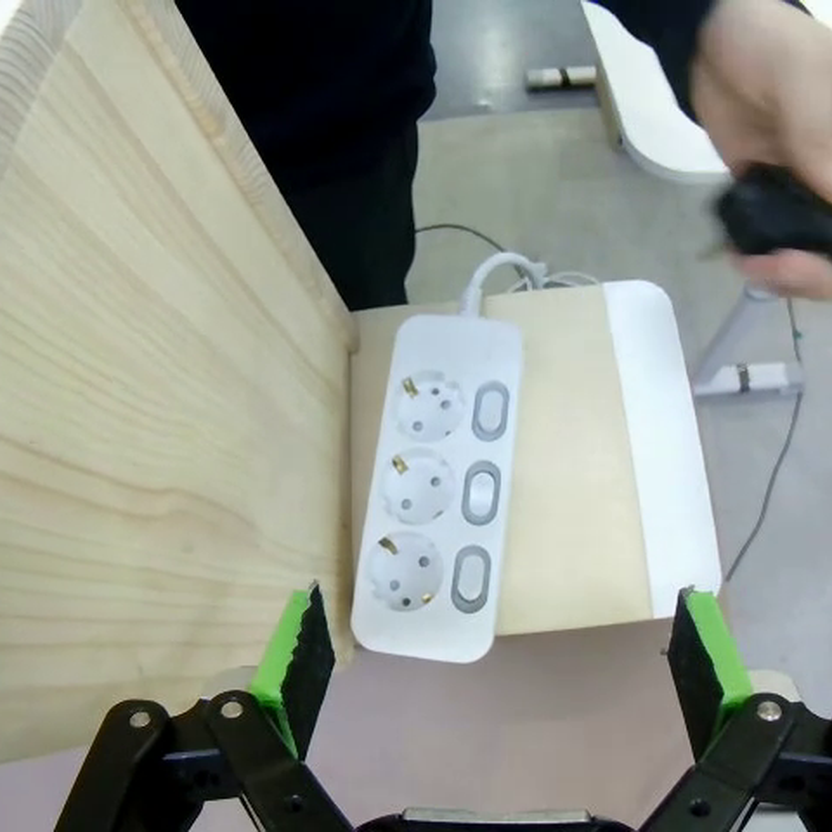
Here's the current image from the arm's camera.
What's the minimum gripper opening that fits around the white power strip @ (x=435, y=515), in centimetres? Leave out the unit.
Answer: 7.0
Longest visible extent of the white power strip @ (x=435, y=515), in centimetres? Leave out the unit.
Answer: 17.4
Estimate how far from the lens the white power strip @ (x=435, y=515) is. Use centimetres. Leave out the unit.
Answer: 30.4
